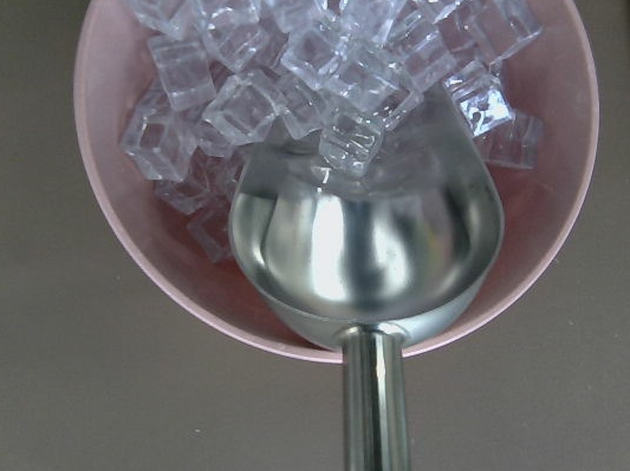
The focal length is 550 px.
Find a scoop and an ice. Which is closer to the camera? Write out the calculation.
Scoop: at (368, 268), depth ≈ 14.4 cm
Ice: at (181, 61), depth ≈ 22.3 cm
Comparison: 14.4 < 22.3
Closer to the camera: scoop
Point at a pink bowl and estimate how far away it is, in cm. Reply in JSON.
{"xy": [551, 76], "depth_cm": 23.8}
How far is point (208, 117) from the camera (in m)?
0.228
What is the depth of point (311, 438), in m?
0.283
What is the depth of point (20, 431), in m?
0.266
